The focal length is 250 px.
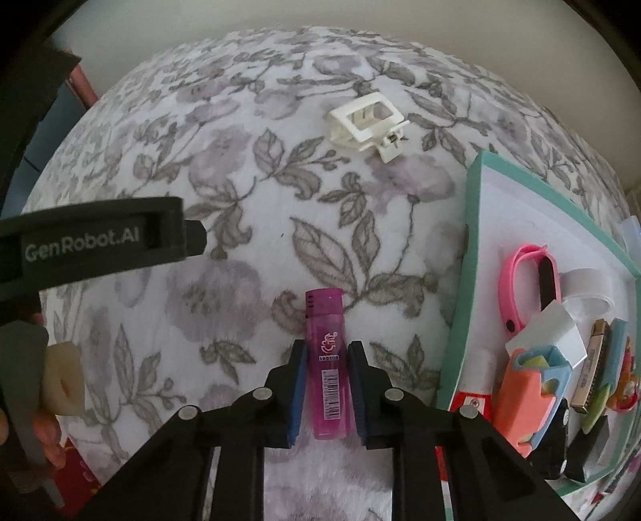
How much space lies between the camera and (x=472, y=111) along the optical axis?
181mm

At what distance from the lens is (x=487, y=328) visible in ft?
0.412

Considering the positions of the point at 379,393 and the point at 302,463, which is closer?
the point at 379,393

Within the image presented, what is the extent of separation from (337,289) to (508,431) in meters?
0.121

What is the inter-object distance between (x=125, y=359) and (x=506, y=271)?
0.873 ft

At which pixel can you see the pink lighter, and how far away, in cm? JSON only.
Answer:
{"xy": [327, 367], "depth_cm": 11.8}

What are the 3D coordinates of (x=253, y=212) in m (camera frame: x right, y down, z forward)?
(-0.048, -0.047, 0.156)

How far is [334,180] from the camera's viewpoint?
161 millimetres

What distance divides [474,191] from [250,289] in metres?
0.154

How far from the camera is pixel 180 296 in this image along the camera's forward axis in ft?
0.467

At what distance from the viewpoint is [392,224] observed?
0.150 m

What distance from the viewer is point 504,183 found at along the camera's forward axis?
14.3 cm

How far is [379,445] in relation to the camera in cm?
6.7

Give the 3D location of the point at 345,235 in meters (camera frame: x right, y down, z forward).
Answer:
(0.013, -0.029, 0.149)

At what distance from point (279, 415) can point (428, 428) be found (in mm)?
49

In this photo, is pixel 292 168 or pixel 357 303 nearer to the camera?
pixel 357 303

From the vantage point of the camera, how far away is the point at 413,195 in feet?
0.508

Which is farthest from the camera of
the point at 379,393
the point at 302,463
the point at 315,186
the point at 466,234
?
the point at 315,186
